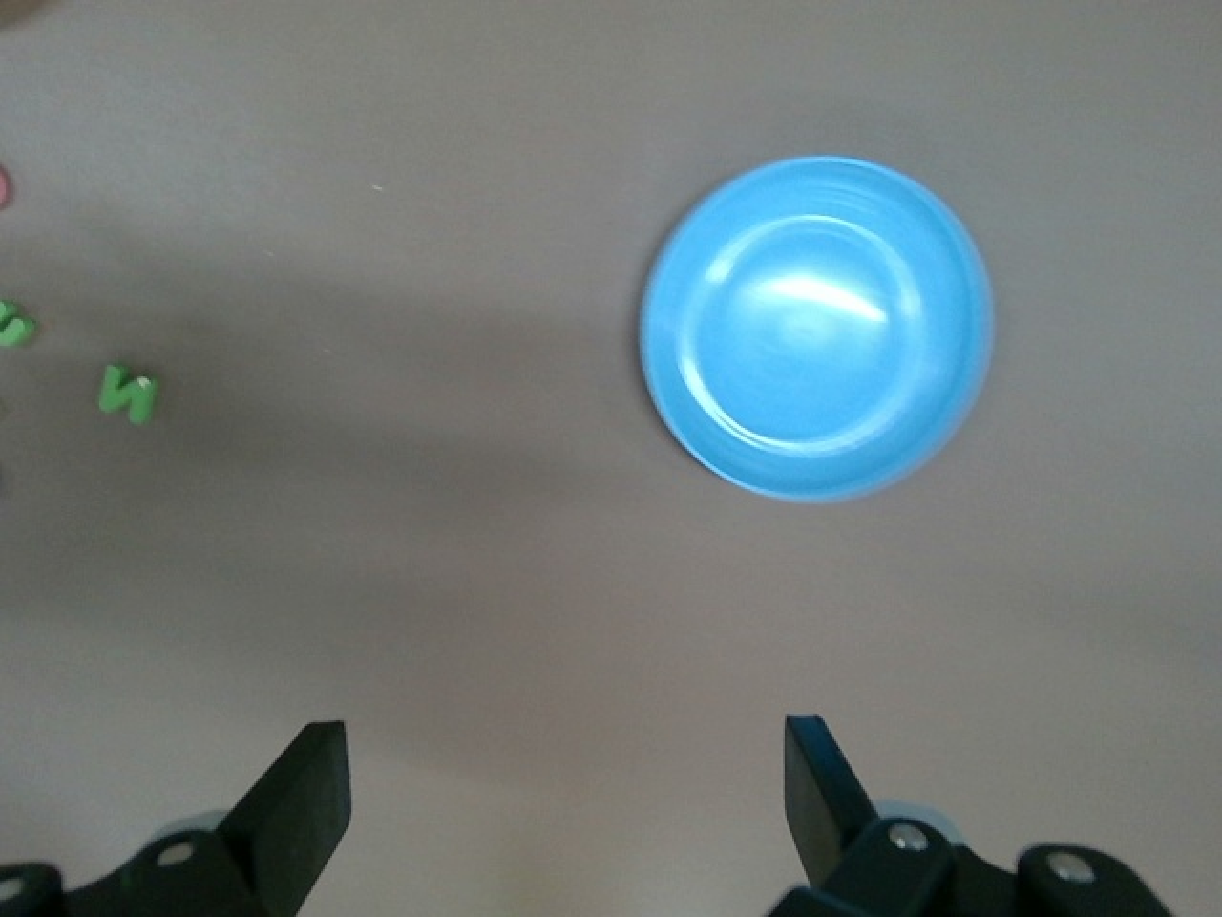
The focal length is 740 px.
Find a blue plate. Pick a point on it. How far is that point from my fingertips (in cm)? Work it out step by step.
Where the fingertips would meet: pixel (566, 730), depth: about 16.4 cm
Blue plate: pixel (816, 319), depth: about 44.4 cm
Forward = object depth - fingertip depth = 44.4 - 16.4 = 28.0 cm
Right of the fingertips: about 13.2 cm
Down from the fingertips: about -14.5 cm
Total distance = sqrt(forward^2 + right^2 + down^2) = sqrt(28.0^2 + 13.2^2 + (-14.5)^2) = 34.2 cm
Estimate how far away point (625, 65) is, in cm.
42.4
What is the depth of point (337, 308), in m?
0.462
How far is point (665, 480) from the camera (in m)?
0.477
